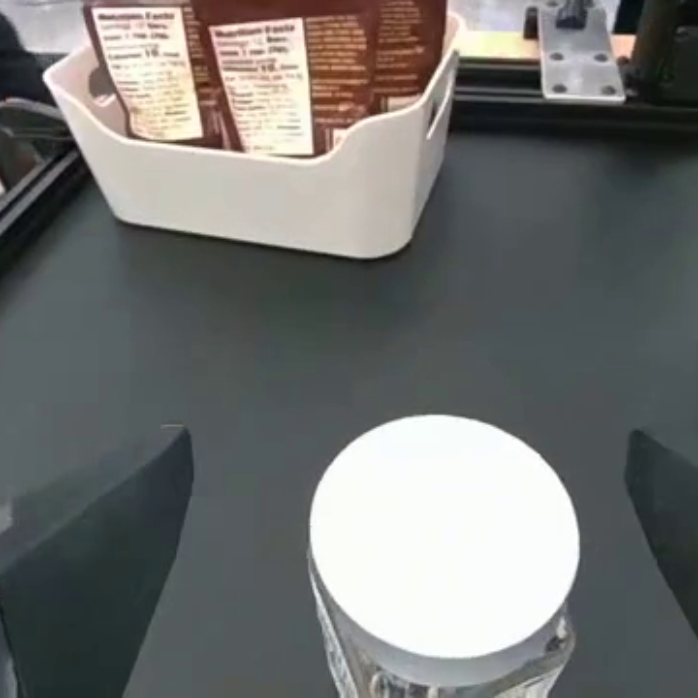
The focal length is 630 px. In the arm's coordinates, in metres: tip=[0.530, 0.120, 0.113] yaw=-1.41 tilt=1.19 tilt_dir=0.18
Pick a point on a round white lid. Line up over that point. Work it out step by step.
Round white lid: pixel (444, 534)
Going straight down, the gripper lands at: (410, 473)
Error right in the picture ~ 0.005 m
Error up in the picture ~ -0.011 m
Picture right, in the arm's axes = (cos(yaw), sin(yaw)) = (cos(-1.41), sin(-1.41)) = (0.160, -0.987)
Picture up, in the arm's axes = (-sin(yaw), cos(yaw)) = (0.987, 0.160)
Move = error right * picture right + error up * picture up = 0.005 * (0.160, -0.987) + (-0.011) * (0.987, 0.160) = (-0.010, -0.007) m
New position = tip + move = (0.530, 0.120) + (-0.010, -0.007) = (0.520, 0.113) m
Length of the move = sqrt((-0.010)**2 + (-0.007)**2) = 0.012 m
Already lined up (within 0.02 m)? 0.012 < 0.02, so yes
